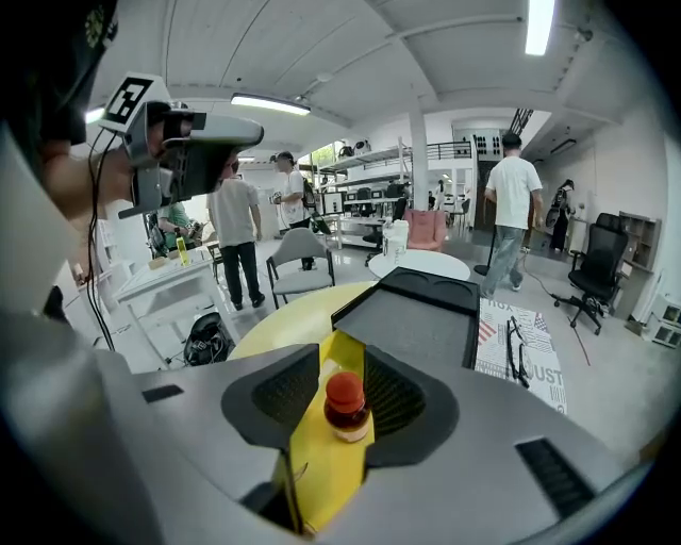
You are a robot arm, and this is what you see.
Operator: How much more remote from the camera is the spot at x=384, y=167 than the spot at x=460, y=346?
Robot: Approximately 6.64 m.
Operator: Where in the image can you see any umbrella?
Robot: I can't see the umbrella here.
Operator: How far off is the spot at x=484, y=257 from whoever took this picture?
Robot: The camera is 2.21 m from the spot at x=484, y=257.
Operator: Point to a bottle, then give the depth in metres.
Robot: x=348, y=406, 0.10 m
